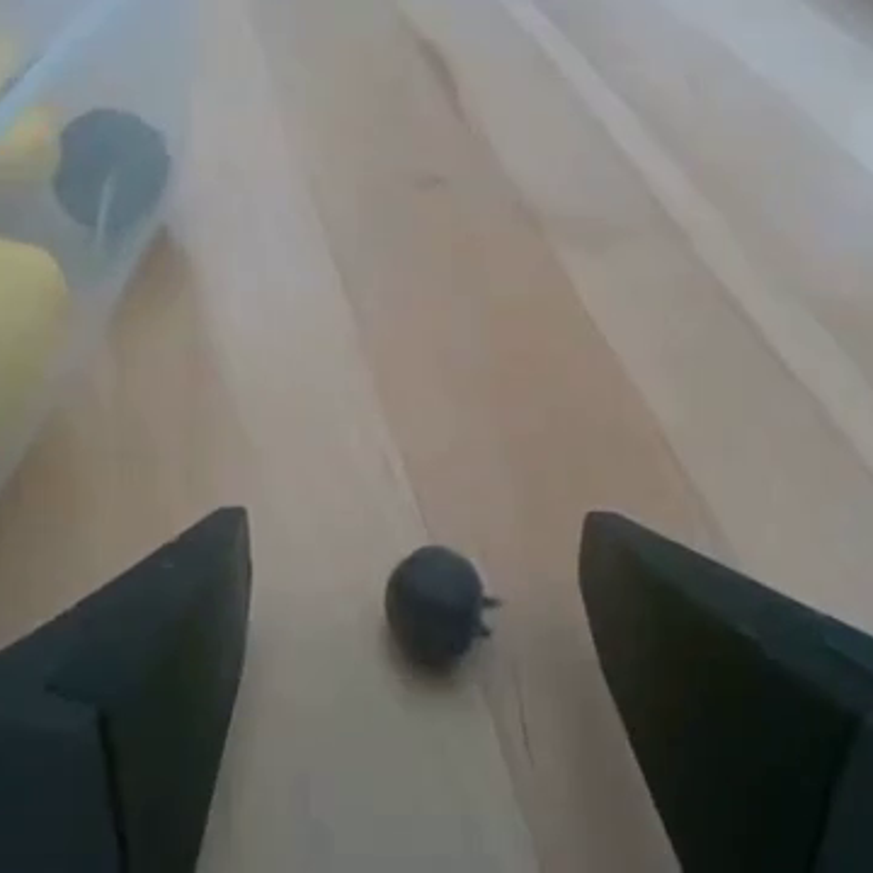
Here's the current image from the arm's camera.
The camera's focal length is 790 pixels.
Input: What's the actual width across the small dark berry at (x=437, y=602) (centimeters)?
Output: 1.6 cm.
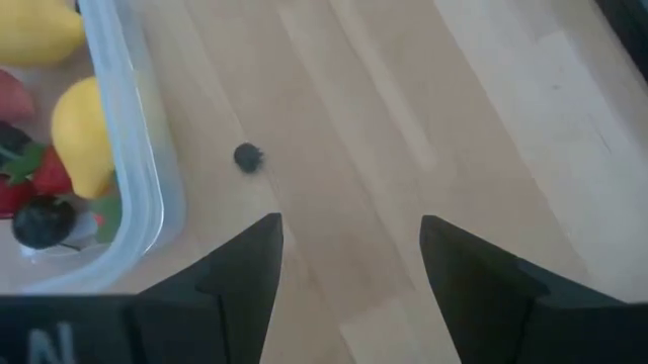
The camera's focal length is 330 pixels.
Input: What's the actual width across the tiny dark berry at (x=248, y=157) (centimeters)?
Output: 1.6 cm.
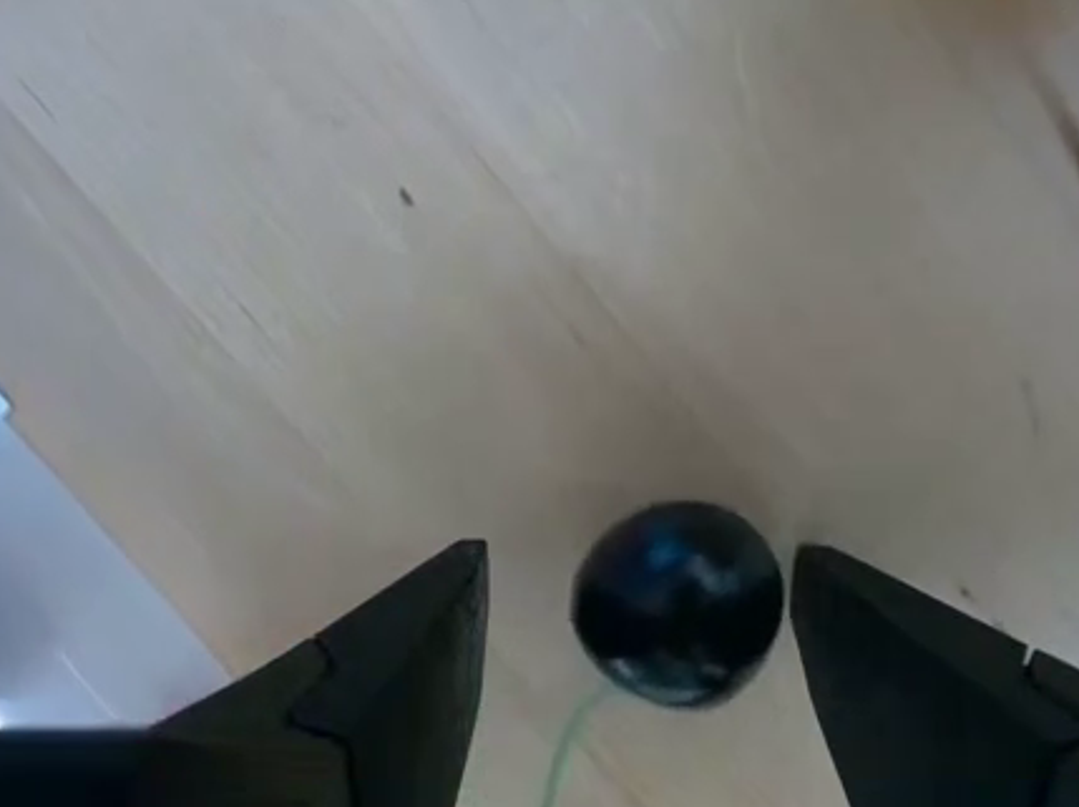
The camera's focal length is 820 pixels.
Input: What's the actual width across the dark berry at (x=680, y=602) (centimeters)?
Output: 2.4 cm.
